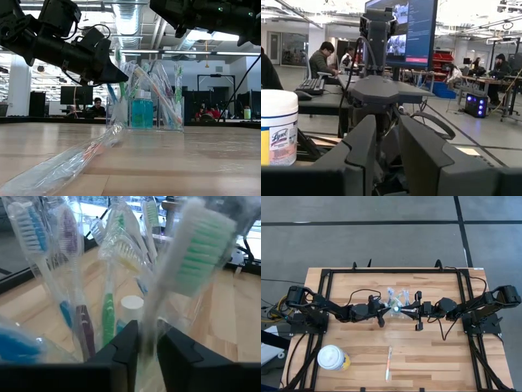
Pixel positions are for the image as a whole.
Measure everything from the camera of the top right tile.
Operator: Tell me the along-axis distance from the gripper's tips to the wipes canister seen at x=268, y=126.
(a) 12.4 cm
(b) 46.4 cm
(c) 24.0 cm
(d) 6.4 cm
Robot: c
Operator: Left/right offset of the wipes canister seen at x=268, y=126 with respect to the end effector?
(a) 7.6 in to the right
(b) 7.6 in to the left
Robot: b
